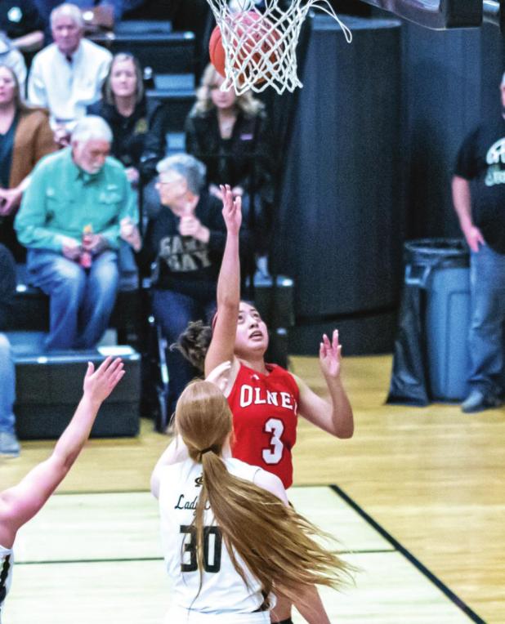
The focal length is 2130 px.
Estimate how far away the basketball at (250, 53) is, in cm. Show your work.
Edges: (253, 8), (253, 87)
Physical size ≈ 32.1 cm
Size in the image = 87 − 8 = 79 px
Depth = focal length × physical size / size in the image = 2130 × 32.1 / 79 = 865.5 cm
